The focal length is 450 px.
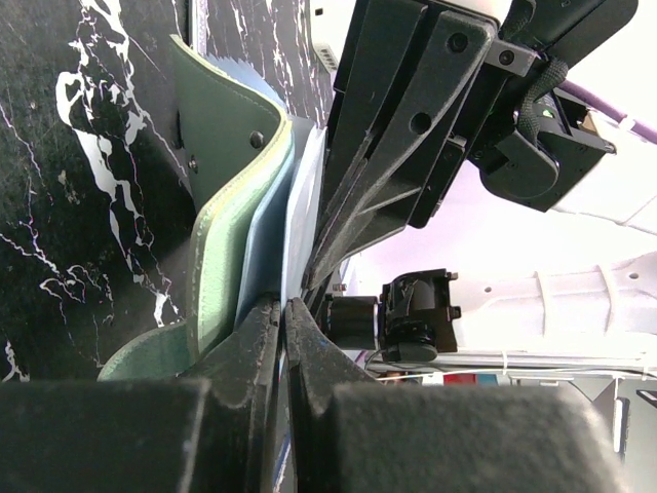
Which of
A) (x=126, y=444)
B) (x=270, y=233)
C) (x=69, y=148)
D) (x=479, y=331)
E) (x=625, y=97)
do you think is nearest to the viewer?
(x=126, y=444)

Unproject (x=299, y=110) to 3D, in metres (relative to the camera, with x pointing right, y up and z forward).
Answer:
(-0.032, 0.145, 0.473)

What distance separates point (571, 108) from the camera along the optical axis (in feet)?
0.982

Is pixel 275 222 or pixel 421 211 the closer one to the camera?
pixel 275 222

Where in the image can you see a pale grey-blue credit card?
(304, 205)

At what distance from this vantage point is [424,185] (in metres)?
0.221

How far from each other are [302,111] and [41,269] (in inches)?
15.08

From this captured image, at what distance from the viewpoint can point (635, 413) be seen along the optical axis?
31.33 inches

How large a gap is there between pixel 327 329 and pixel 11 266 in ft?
1.273

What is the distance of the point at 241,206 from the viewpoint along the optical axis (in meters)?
0.107

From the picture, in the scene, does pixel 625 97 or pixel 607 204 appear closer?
pixel 607 204

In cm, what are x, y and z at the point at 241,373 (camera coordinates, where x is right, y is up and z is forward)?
(-1.6, -2.3, 8.0)

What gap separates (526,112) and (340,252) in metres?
0.157

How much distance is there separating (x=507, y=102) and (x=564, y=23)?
50mm

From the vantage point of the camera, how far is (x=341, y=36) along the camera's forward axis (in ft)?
1.955

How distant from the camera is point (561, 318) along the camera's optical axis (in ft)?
1.415

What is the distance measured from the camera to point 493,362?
2.649 ft

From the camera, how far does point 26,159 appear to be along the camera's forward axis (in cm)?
13.8
